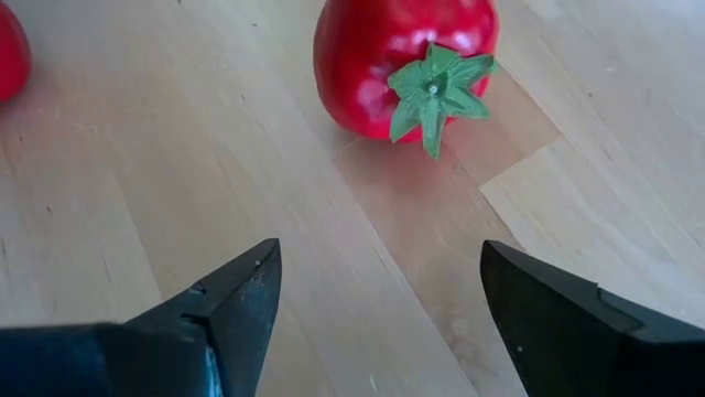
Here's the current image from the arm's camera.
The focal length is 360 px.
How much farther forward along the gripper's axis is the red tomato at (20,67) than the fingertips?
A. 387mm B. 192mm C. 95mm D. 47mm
C
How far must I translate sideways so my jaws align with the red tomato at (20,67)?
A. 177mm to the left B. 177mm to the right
A
